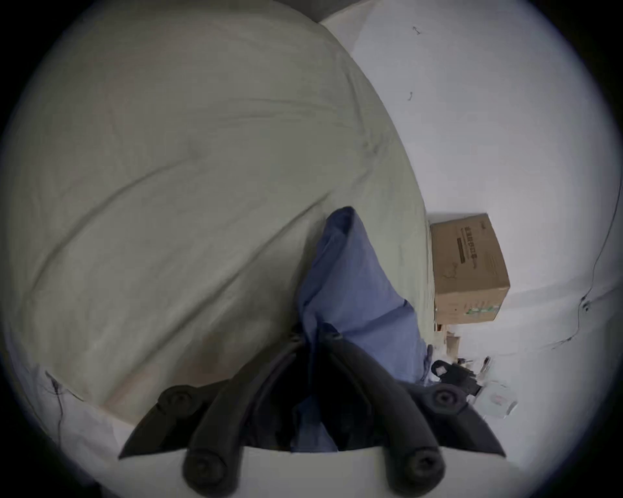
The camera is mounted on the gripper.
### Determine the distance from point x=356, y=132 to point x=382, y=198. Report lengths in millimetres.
112 millimetres

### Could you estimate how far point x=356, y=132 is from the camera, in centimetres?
24.3 centimetres

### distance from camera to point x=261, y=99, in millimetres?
100 millimetres

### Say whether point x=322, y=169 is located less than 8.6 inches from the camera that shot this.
yes

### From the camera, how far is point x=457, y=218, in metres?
1.084 metres

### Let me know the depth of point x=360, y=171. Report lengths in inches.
8.6 inches

